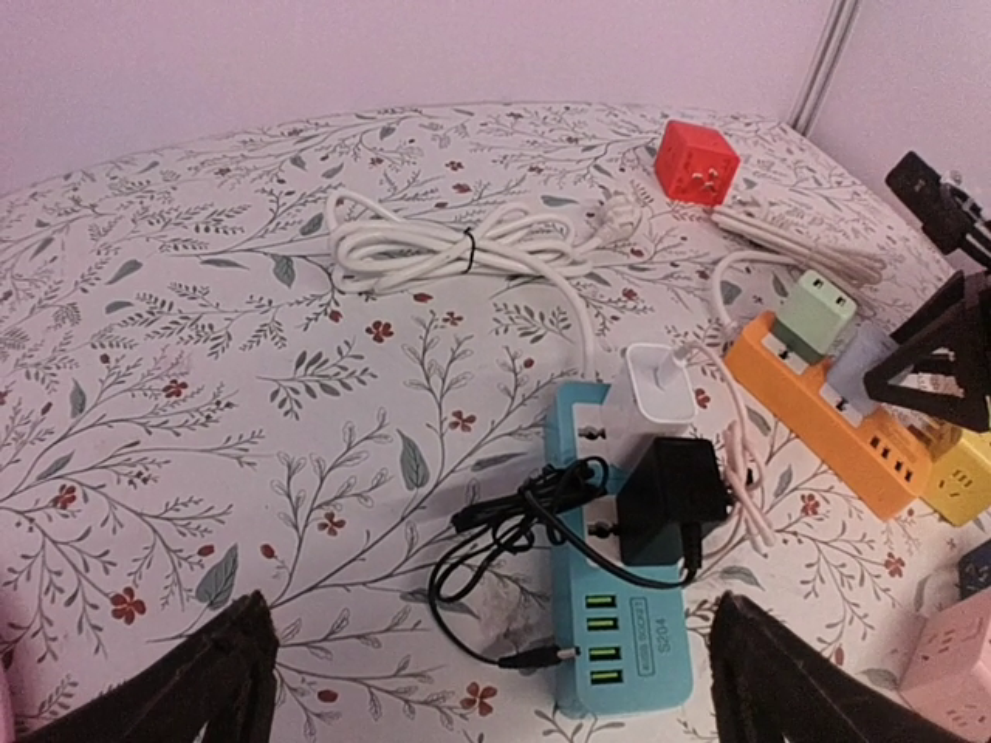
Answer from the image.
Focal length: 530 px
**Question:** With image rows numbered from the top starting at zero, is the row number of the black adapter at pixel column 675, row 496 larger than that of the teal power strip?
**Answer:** no

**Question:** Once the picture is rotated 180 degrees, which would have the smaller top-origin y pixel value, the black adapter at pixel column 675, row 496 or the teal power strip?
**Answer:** the teal power strip

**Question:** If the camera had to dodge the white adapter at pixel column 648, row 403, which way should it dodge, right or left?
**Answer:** left

